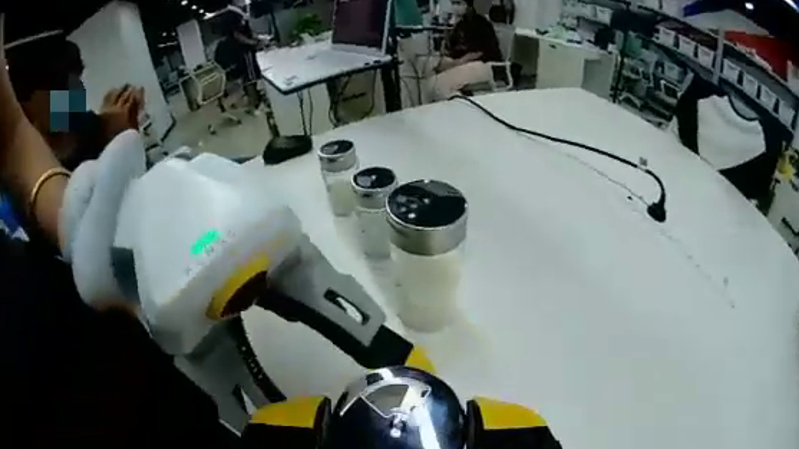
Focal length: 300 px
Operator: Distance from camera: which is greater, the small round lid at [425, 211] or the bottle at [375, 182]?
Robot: The bottle.
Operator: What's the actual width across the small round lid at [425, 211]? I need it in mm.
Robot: 49 millimetres.
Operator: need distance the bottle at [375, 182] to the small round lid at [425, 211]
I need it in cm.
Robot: 10.4 centimetres.
